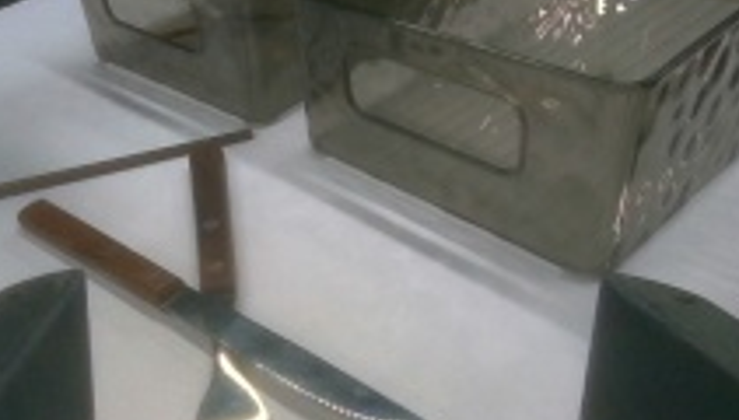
Comparing how far the surface at column 471, row 309 and the surface at column 278, row 201 are from the camera, the nearer is the surface at column 471, row 309.
Comparing how far the surface at column 681, row 250 and the surface at column 604, row 162 are from the camera, the nearer is the surface at column 604, row 162.
The range from the camera to the surface at column 481, row 117 is 12.2 inches.
The camera sees the surface at column 320, row 250 at a depth of 11.8 inches.
